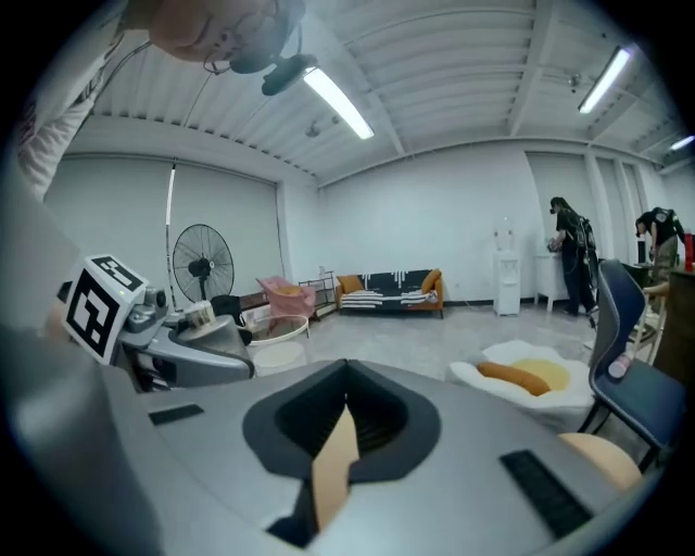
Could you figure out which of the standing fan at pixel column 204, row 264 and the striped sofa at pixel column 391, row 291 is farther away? striped sofa
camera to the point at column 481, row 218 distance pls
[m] 2.126
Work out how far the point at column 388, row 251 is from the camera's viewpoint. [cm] 299.8
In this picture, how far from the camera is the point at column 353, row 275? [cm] 315.4
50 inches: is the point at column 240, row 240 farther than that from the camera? yes
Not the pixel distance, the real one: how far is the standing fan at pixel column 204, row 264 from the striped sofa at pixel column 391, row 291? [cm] 248.1
